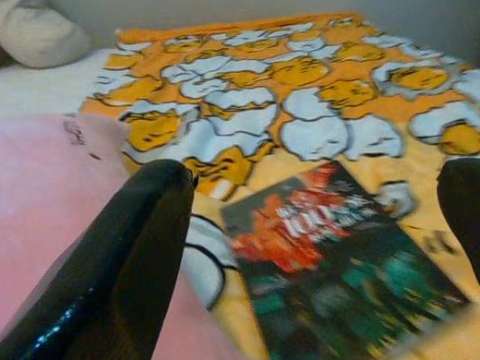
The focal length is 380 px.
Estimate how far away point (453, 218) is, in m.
0.098
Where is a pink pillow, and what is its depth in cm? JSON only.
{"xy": [60, 168], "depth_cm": 28.0}
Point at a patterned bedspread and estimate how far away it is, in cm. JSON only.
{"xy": [250, 102], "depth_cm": 67.6}
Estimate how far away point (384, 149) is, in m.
0.504
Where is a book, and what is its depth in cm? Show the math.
Position in the image: (342, 288)
Edges: (251, 303), (409, 238)
Size in pixels = √((409 - 251)² + (303 - 238)²) = 171 px
Physical size ≈ 13.7 cm
Depth = focal length × physical size / size in pixels = 380 × 13.7 / 171 = 30.4 cm
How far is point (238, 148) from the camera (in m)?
0.536
